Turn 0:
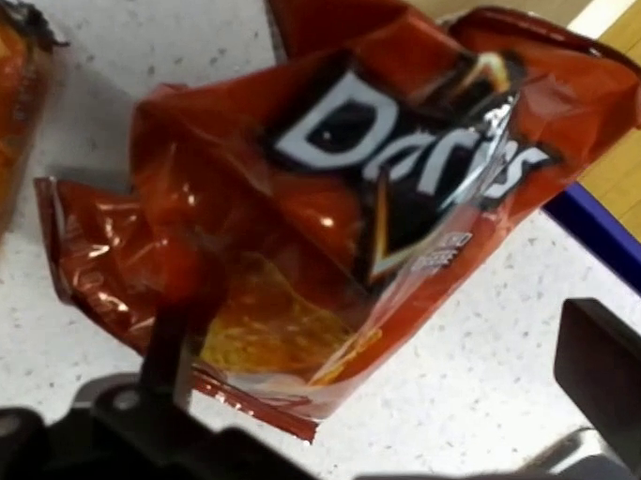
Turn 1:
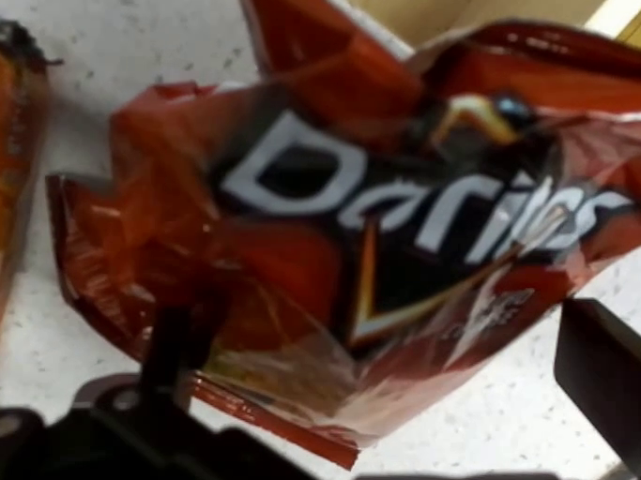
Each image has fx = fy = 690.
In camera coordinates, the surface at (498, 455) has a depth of 231 mm.
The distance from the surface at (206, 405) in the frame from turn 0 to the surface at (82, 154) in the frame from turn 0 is 94 mm.
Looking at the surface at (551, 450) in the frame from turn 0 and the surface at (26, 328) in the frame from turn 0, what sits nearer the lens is the surface at (26, 328) in the frame from turn 0.
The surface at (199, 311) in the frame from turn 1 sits 139 mm from the camera.
